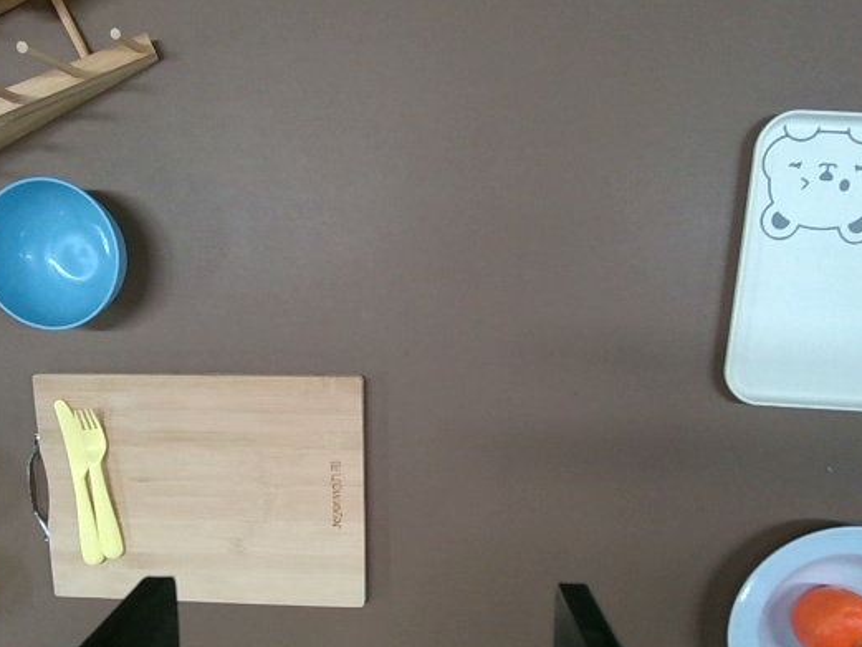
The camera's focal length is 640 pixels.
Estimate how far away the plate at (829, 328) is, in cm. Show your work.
Physical size ≈ 27.1 cm
Opposite edges: (827, 408), (840, 112)
Size in pixels = √((840 - 827)² + (408 - 112)²) = 296 px
Depth = focal length · physical size / size in pixels = 640 · 27.1 / 296 = 58.6 cm
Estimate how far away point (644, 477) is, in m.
0.632
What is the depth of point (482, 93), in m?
0.583
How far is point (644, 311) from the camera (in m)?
0.607
